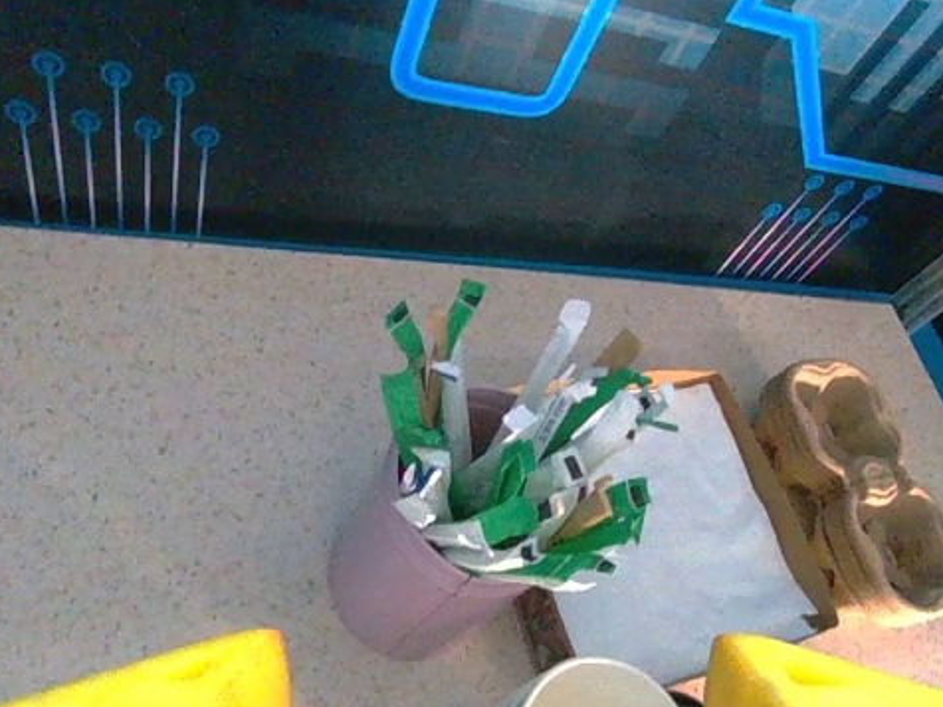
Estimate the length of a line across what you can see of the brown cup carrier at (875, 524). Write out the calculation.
Actual size ≈ 21.1 cm
Edge pixels: (795, 365), (923, 620)
Apparent size = √((923 − 795)² + (620 − 365)²) = 285 px
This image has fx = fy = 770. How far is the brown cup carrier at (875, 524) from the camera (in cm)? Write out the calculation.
Distance from the camera = focal length × actual size / apparent size = 770 × 21.1 / 285 = 57.0 cm
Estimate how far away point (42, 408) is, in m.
0.475
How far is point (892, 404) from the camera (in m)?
0.772
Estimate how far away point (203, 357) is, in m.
0.531
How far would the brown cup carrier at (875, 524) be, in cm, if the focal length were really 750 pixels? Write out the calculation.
Distance from the camera = focal length × actual size / apparent size = 750 × 21.1 / 285 = 55.5 cm
